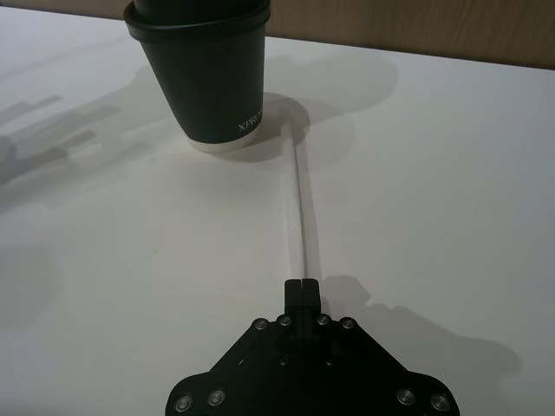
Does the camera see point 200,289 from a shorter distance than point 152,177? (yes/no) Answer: yes
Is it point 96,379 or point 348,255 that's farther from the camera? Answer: point 348,255
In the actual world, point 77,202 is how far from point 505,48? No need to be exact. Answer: roughly 0.39 m
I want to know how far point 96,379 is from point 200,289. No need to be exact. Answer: roughly 0.06 m
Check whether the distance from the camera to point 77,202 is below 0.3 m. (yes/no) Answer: yes
